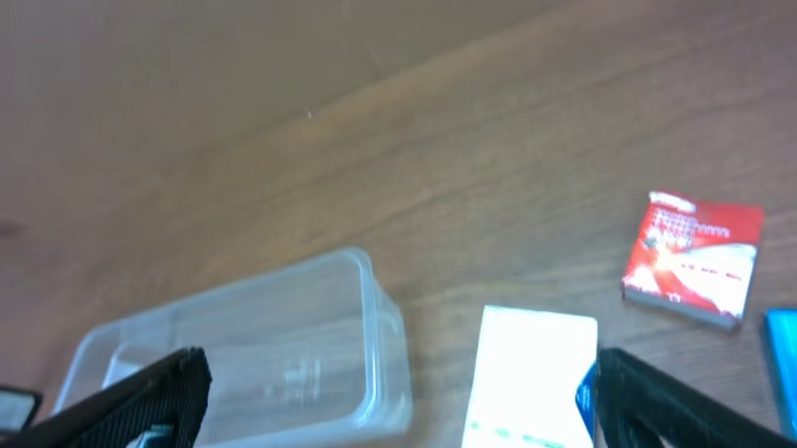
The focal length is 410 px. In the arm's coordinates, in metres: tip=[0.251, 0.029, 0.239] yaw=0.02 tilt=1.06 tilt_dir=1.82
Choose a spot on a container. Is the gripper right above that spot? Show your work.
Container: pixel (297, 329)
Spot straight below the gripper: below the picture
Gap right in the picture ≈ -0.217 m
Gap up in the picture ≈ 0.117 m
Picture right, in the arm's axes = (cos(yaw), sin(yaw)) = (cos(0.02), sin(0.02)) = (1.000, 0.020)
Picture up, in the arm's axes = (-sin(yaw), cos(yaw)) = (-0.020, 1.000)
Move = gap right × picture right + gap up × picture up = -0.217 × (1.000, 0.020) + 0.117 × (-0.020, 1.000) = (-0.219, 0.113) m
Goal = tip + move = (0.251, 0.029) + (-0.219, 0.113) = (0.032, 0.142) m
Length of the move = √((-0.219)² + 0.113²) = 0.246 m
Lined up (within 0.02 m)? 0.246 ≥ 0.02, so no
